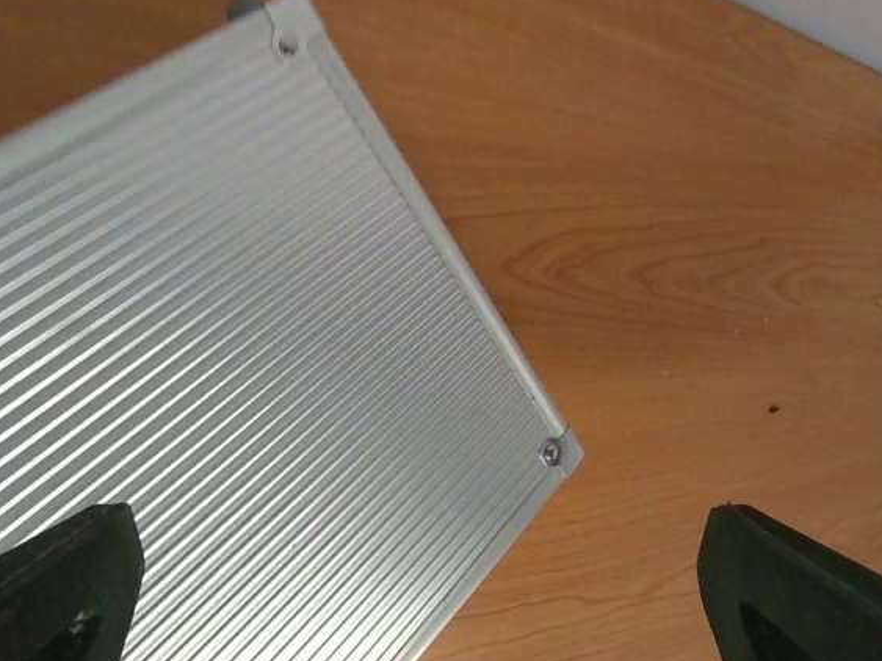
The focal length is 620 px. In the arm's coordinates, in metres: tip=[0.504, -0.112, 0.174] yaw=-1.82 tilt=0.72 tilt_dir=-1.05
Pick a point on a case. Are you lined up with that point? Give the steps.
Case: pixel (204, 367)
Spot straight below the gripper: (237, 448)
Error right in the picture ≈ -0.009 m
Error up in the picture ≈ 0.024 m
Picture right, in the arm's axes = (cos(yaw), sin(yaw)) = (cos(-1.82), sin(-1.82)) = (-0.247, -0.969)
Picture up, in the arm's axes = (-sin(yaw), cos(yaw)) = (0.969, -0.247)
Move = error right * picture right + error up * picture up = -0.009 * (-0.247, -0.969) + 0.024 * (0.969, -0.247) = (0.025, 0.003) m
Target = tip + move = (0.504, -0.112) + (0.025, 0.003) = (0.529, -0.109) m
Length of the move = sqrt(0.025^2 + 0.003^2) = 0.025 m
Lined up (within 0.02 m)? 0.025 >= 0.02, so no
